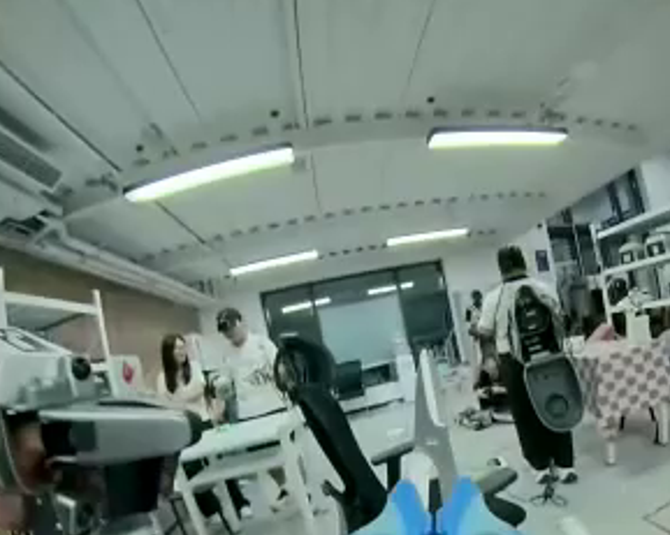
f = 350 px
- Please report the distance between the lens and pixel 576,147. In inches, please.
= 132.5
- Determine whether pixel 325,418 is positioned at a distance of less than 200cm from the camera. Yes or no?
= yes
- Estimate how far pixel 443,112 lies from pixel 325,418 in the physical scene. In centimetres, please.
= 285.4
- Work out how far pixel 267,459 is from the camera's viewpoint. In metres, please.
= 2.023
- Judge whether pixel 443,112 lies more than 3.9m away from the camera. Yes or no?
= no
